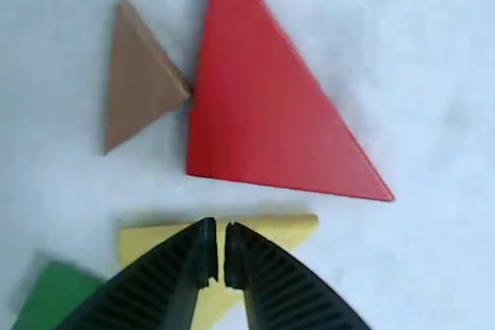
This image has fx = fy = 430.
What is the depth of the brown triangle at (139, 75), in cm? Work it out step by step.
Real size: about 2.2 cm
Opposite edges: (108, 73), (186, 78)
Apparent size = sqrt((186 - 108)^2 + (78 - 73)^2) = 78 px
Distance from the camera = focal length * real size / apparent size = 430 * 2.2 / 78 = 12.1 cm
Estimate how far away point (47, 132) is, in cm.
13.7
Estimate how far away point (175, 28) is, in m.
0.123
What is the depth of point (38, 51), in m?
0.128
